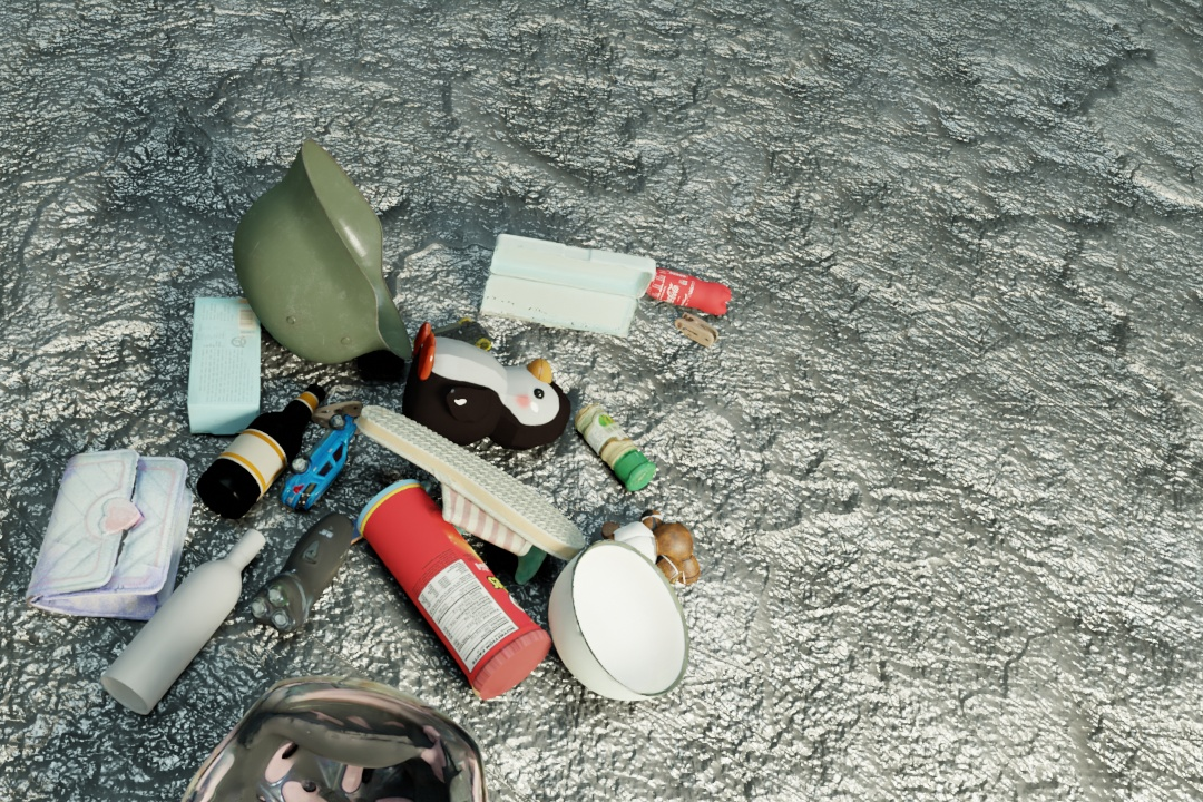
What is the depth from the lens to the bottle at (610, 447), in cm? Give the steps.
Edges: (581, 408), (647, 485)
Real size parallel to the image plane ≈ 11.6 cm
Size in pixels = √((647 - 581)² + (485 - 408)²) = 101 px
Focal length ≈ 1020 px
Distance from the camera = focal length · real size / size in pixels = 1020 · 11.6 / 101 = 117.1 cm
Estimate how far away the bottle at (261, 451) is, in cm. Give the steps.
Edges: (320, 386), (210, 510)
Real size parallel to the image plane ≈ 17.6 cm
Size in pixels = √((320 - 210)² + (510 - 386)²) = 166 px
Distance from the camera = focal length · real size / size in pixels = 1020 · 17.6 / 166 = 108.1 cm
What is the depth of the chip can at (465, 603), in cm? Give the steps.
Edges: (371, 498), (525, 678)
Real size parallel to the image plane ≈ 23.0 cm
Size in pixels = √((525 - 371)² + (678 - 498)²) = 237 px
Distance from the camera = focal length · real size / size in pixels = 1020 · 23.0 / 237 = 99.0 cm
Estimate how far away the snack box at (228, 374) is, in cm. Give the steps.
Edges: (225, 297), (223, 435)
Real size parallel to the image plane ≈ 15.6 cm
Size in pixels = √((225 - 223)² + (435 - 297)²) = 138 px
Distance from the camera = focal length · real size / size in pixels = 1020 · 15.6 / 138 = 115.3 cm
